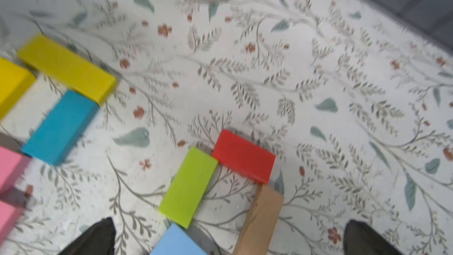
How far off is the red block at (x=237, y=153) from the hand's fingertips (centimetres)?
roughly 14.5 centimetres

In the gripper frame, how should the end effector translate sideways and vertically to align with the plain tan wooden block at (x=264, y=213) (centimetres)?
2.7 centimetres to the right, 10.3 centimetres down

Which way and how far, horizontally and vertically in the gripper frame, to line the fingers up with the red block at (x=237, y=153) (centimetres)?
0.2 centimetres to the right, 6.7 centimetres down

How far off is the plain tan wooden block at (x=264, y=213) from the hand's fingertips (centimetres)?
roughly 14.2 centimetres

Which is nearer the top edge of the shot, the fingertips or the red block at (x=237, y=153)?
the red block at (x=237, y=153)

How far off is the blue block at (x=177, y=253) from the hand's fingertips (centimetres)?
roughly 13.2 centimetres

